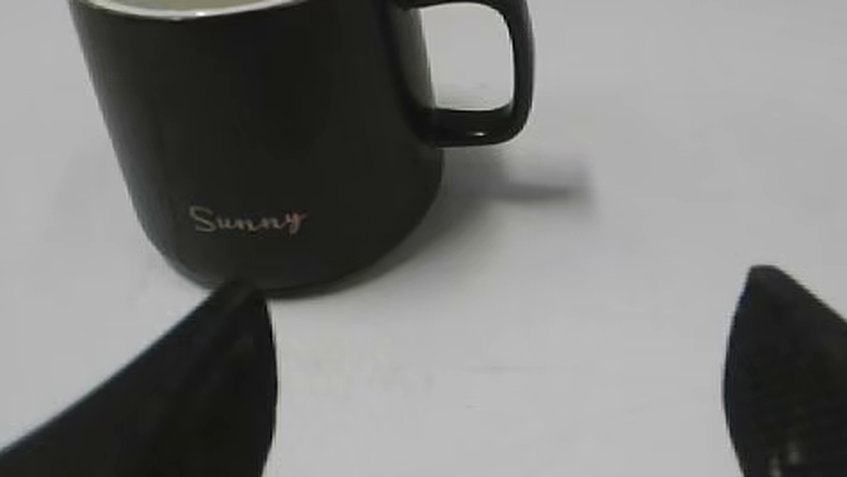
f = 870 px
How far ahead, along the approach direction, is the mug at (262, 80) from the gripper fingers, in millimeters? Approximately 87 millimeters
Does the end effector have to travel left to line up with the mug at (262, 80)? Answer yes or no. Yes
